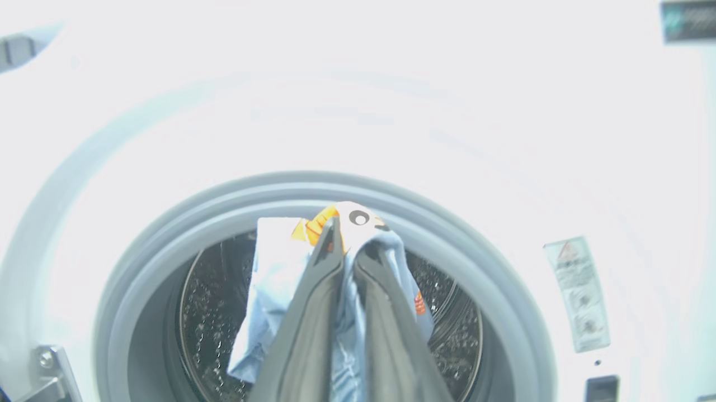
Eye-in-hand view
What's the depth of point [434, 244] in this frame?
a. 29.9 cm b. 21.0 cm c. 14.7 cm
c. 14.7 cm
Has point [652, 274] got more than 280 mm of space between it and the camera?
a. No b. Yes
a. No
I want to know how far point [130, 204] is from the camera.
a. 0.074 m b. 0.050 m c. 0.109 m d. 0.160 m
d. 0.160 m
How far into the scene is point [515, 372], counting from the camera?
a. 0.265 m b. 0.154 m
b. 0.154 m
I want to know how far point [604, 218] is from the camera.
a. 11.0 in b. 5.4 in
b. 5.4 in
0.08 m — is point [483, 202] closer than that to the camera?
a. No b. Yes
a. No
